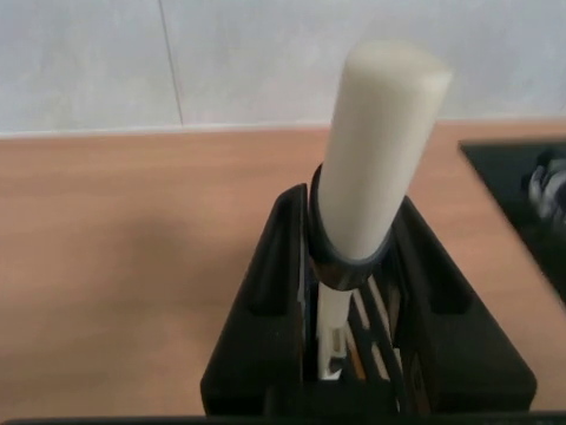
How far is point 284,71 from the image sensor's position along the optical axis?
0.636m

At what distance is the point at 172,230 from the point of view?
1.719 feet

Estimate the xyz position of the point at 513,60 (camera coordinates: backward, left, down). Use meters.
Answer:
(-0.684, -0.435, -0.287)

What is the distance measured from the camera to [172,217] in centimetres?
53.8

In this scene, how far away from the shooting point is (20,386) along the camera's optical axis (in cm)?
39.0

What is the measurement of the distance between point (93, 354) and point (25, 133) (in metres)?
0.388

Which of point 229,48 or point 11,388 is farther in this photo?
point 229,48

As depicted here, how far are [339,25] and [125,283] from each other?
1.580ft

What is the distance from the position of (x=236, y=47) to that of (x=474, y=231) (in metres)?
0.471

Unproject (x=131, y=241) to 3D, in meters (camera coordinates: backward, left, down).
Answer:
(-0.507, 0.194, 0.037)

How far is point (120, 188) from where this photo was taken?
56.1 centimetres

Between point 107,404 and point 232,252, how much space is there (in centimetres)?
21.6

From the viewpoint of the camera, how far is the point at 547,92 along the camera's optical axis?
2.492 ft

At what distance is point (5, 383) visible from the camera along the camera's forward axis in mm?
390

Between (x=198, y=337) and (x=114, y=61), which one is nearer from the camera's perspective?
(x=198, y=337)

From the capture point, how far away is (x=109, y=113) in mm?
651

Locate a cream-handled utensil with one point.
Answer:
(380, 141)

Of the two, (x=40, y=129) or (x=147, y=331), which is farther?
(x=40, y=129)
